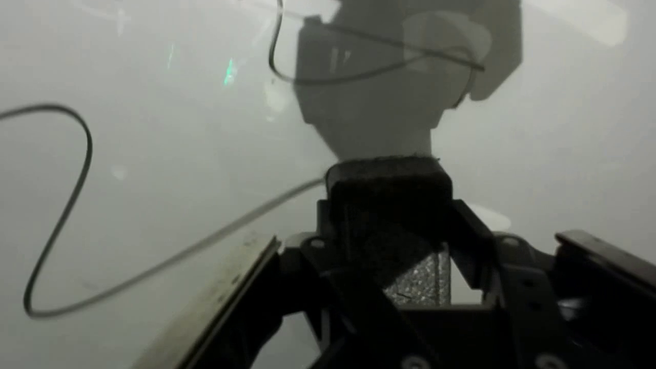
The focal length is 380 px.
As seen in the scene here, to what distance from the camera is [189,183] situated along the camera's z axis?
231 mm

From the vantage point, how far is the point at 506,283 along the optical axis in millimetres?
96

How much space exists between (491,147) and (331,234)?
0.162m

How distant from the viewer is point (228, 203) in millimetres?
237

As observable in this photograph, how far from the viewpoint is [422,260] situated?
0.161 meters

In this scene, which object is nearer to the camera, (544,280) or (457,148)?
(544,280)

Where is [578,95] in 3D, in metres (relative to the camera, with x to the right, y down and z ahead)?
(0.163, -0.058, 0.243)

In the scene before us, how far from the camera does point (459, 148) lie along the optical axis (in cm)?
24.6

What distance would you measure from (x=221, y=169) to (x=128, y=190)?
0.057 metres

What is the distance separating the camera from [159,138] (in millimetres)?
221

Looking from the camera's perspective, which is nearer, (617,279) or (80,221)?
(617,279)

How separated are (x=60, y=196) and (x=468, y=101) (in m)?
0.255

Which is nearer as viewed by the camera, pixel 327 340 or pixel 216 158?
pixel 327 340

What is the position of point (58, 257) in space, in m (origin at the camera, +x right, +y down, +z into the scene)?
(-0.168, 0.046, 0.235)

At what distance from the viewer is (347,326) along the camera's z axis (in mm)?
86

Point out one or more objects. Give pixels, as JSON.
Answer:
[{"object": "zigzag", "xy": [91, 141]}]

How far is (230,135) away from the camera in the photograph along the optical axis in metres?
0.226

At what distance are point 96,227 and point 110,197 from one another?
0.023 metres
